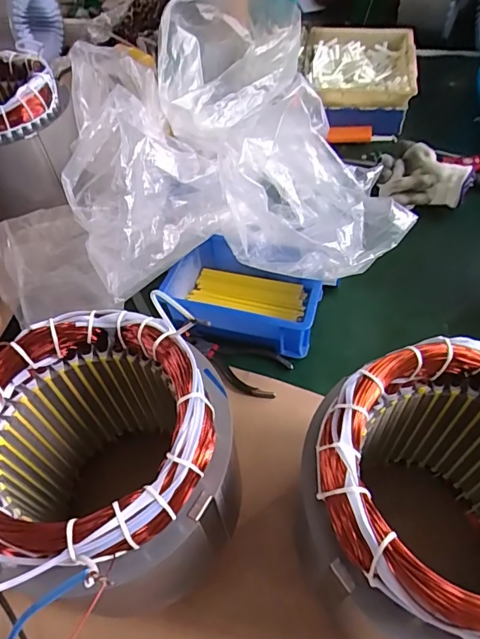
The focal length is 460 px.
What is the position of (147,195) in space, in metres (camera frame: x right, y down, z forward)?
(-0.080, -0.107, 0.396)

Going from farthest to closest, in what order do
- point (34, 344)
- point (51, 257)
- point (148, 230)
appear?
point (51, 257) → point (148, 230) → point (34, 344)

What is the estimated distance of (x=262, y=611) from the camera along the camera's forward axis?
1.047ft

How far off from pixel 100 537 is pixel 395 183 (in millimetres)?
490

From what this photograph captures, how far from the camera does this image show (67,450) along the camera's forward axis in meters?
0.331

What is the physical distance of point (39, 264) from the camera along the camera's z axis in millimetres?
469

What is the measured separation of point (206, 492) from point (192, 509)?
0.036 feet

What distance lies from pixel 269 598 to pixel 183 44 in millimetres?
571

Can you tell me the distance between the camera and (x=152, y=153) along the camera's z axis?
15.29 inches

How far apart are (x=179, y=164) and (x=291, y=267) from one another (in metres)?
0.140

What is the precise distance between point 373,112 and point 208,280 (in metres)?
0.354

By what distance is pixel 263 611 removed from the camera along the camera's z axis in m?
0.319

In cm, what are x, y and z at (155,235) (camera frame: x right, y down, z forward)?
(-7.4, -7.4, 40.6)

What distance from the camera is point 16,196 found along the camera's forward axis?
0.521 meters

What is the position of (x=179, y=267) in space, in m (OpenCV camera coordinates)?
(-0.060, -0.052, 0.457)

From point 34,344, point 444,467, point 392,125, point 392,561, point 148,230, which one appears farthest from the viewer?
point 392,125

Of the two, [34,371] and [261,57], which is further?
[261,57]

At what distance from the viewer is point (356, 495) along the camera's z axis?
0.202 m

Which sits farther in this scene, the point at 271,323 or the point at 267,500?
the point at 271,323

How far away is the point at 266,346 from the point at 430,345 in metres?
0.211

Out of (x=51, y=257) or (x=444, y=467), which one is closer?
(x=444, y=467)

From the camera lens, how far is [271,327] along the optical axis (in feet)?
1.354

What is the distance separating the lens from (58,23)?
2.937 feet
